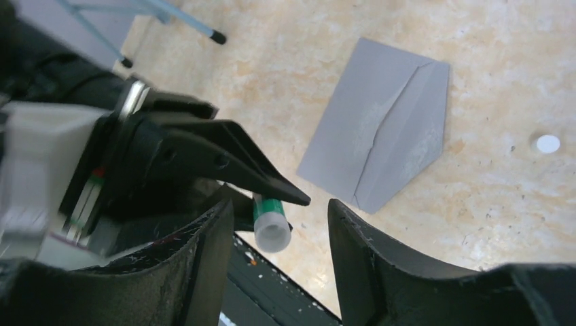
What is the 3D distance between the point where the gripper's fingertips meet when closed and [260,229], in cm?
1.9

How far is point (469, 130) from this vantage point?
0.360 meters

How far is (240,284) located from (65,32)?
0.621m

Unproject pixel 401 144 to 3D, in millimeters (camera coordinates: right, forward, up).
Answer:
(151, 388, 27)

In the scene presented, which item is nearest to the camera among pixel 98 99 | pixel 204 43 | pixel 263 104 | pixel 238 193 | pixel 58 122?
pixel 58 122

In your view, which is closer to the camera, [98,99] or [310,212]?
[98,99]

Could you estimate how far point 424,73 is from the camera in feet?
1.264

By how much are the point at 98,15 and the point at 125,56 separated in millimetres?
87

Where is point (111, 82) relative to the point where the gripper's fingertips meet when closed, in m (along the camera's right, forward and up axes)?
(-0.090, 0.005, 0.064)

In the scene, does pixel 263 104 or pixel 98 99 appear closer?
pixel 98 99

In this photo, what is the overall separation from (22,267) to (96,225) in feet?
0.352

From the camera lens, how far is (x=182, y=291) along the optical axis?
0.075 metres

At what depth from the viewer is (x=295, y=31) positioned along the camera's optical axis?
46.9 cm

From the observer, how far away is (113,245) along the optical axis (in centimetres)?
12.8

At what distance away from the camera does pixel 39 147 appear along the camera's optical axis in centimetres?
9.2

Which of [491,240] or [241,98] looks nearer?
[491,240]

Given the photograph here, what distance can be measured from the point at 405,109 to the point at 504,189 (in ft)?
0.490

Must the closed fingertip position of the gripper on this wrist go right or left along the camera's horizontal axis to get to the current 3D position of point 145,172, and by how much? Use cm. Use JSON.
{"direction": "left", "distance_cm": 5.4}

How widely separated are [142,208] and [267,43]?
415 millimetres

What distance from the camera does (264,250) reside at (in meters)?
0.160

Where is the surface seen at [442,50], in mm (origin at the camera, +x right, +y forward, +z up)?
(201, 379, 149)

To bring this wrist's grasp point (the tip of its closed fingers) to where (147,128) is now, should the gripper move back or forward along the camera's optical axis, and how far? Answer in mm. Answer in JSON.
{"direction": "back", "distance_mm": 34}

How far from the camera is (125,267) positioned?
0.218ft

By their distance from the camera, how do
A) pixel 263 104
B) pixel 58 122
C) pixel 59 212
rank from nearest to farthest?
pixel 58 122
pixel 59 212
pixel 263 104

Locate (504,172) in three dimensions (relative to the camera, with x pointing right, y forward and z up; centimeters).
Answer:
(25.4, 34.2, -0.8)

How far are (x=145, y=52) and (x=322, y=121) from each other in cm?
42.4

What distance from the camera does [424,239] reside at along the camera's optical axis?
14.60 inches
